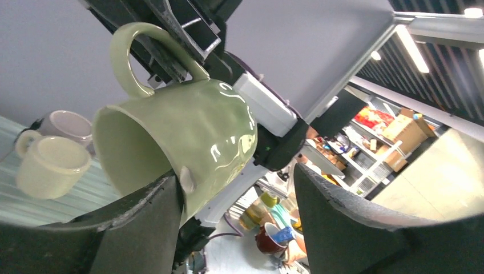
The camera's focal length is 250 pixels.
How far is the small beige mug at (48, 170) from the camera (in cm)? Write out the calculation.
Real size ≈ 12.1 cm
Opposite edges: (42, 199), (56, 136)
Size in pixels = √((56 − 42)² + (199 − 136)²) = 65 px
Depth = focal length × real size / size in pixels = 250 × 12.1 / 65 = 46.5 cm
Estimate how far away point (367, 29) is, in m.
0.82
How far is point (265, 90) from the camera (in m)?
0.38
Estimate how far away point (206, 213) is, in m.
0.54
